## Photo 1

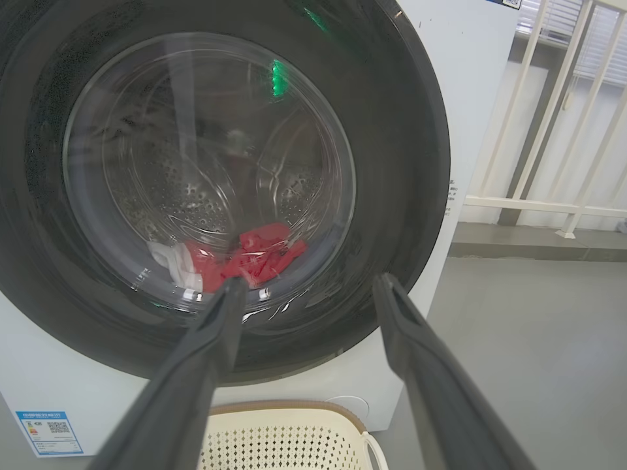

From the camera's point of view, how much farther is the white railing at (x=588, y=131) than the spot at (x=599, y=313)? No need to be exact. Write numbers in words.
Thirty-three centimetres.

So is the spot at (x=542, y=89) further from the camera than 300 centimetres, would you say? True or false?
False.

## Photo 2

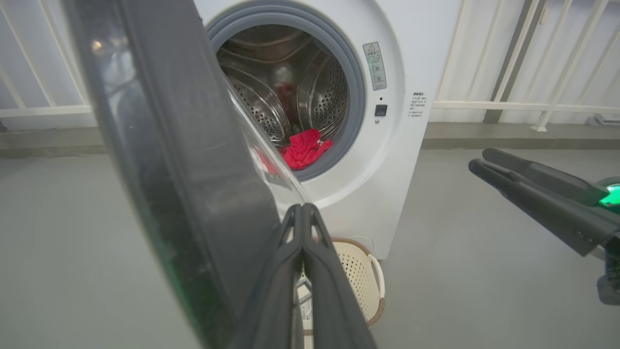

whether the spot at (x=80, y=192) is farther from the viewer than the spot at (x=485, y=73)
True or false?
False.

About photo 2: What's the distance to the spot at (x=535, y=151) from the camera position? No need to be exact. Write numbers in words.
One hundred thirty-five centimetres.

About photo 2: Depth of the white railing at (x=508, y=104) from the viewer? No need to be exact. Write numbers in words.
One hundred forty-three centimetres.

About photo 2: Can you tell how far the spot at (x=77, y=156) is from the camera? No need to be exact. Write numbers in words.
One hundred twenty-eight centimetres.

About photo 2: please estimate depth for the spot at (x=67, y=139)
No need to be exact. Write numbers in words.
One hundred twenty-five centimetres.

